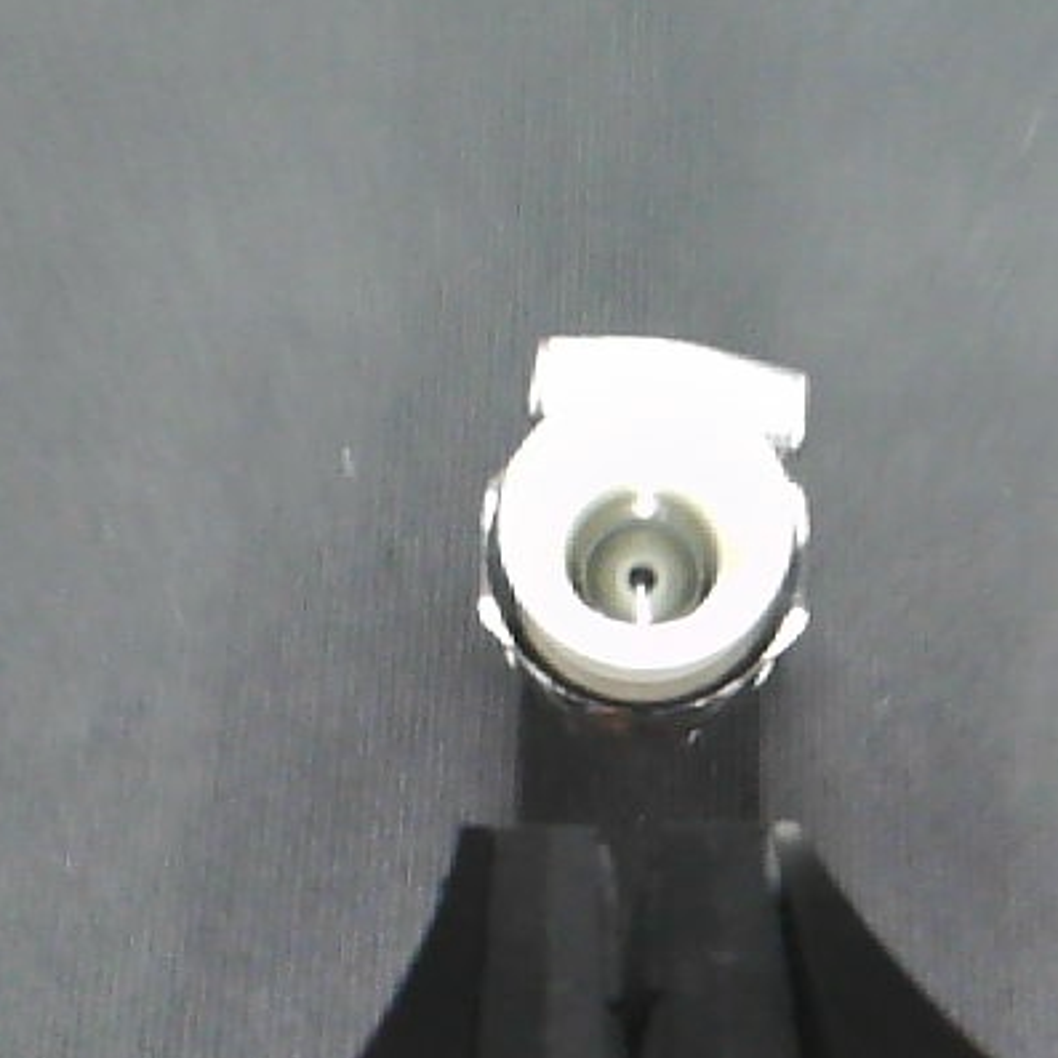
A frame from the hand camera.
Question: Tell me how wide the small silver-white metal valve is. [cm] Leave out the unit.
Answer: 4.8

